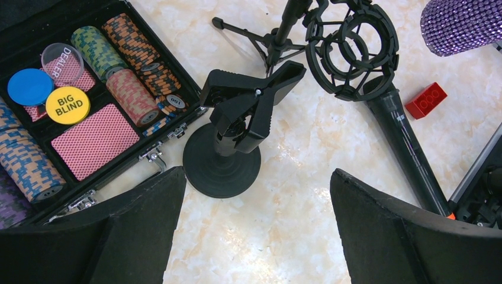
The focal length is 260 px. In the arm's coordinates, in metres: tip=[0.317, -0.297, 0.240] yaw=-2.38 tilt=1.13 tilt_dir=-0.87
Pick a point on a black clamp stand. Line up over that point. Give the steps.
Black clamp stand: at (206, 163)
Going straight down, the gripper lands at: (234, 195)
Offset right in the image ~ -0.040 m
Offset up in the image ~ 0.042 m
Image right, in the arm's axes = (cos(yaw), sin(yaw)) = (cos(-2.38), sin(-2.38)) = (-0.724, -0.690)
Image up, in the arm's axes = (-sin(yaw), cos(yaw)) = (0.690, -0.724)
Move = offset right * image right + offset up * image up = -0.040 * (-0.724, -0.690) + 0.042 * (0.690, -0.724) = (0.058, -0.003) m
Goal = tip + move = (0.317, -0.297) + (0.058, -0.003) = (0.375, -0.300) m
Distance to move = sqrt(0.058**2 + (-0.003)**2) = 0.058 m
Already lined up (within 0.02 m)? 0.058 >= 0.02, so no
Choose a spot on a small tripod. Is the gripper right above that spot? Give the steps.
Small tripod: at (276, 41)
Going straight down, the gripper lands at: (234, 195)
Offset right in the image ~ 0.046 m
Offset up in the image ~ 0.193 m
Image right, in the arm's axes = (cos(yaw), sin(yaw)) = (cos(-2.38), sin(-2.38)) = (-0.724, -0.690)
Image up, in the arm's axes = (-sin(yaw), cos(yaw)) = (0.690, -0.724)
Move = offset right * image right + offset up * image up = 0.046 * (-0.724, -0.690) + 0.193 * (0.690, -0.724) = (0.100, -0.171) m
Goal = tip + move = (0.317, -0.297) + (0.100, -0.171) = (0.417, -0.468) m
Distance to move = sqrt(0.100**2 + (-0.171)**2) = 0.198 m
Lined up (within 0.02 m)? 0.198 >= 0.02, so no
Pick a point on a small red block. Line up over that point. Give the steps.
Small red block: at (421, 106)
Going straight down, the gripper lands at: (234, 195)
Offset right in the image ~ 0.306 m
Offset up in the image ~ 0.146 m
Image right, in the arm's axes = (cos(yaw), sin(yaw)) = (cos(-2.38), sin(-2.38)) = (-0.724, -0.690)
Image up, in the arm's axes = (-sin(yaw), cos(yaw)) = (0.690, -0.724)
Move = offset right * image right + offset up * image up = 0.306 * (-0.724, -0.690) + 0.146 * (0.690, -0.724) = (-0.121, -0.317) m
Goal = tip + move = (0.317, -0.297) + (-0.121, -0.317) = (0.196, -0.614) m
Distance to move = sqrt((-0.121)**2 + (-0.317)**2) = 0.339 m
Already lined up (within 0.02 m)? 0.339 >= 0.02, so no
